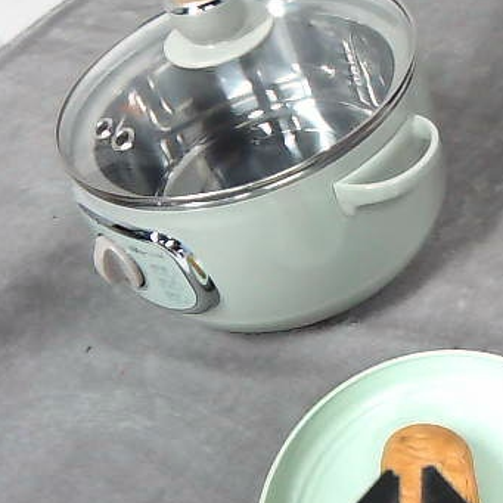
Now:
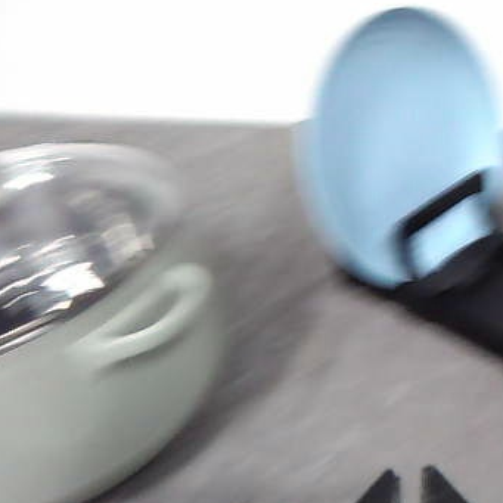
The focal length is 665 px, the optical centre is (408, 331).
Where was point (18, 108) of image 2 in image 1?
out of view
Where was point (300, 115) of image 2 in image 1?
out of view
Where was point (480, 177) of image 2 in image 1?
out of view
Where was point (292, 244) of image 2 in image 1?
out of view
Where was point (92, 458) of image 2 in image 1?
[335, 285]
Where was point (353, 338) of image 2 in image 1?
out of view
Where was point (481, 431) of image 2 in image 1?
out of view
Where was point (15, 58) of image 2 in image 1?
out of view
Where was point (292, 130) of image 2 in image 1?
out of view
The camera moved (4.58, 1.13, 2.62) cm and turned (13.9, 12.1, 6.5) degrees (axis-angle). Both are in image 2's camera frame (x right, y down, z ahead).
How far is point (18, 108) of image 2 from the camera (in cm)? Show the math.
Match in image 1: out of view, so can't triangulate
Depth ≈ 92.4 cm
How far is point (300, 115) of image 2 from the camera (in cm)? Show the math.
Match in image 1: out of view, so can't triangulate
Depth ≈ 81.8 cm
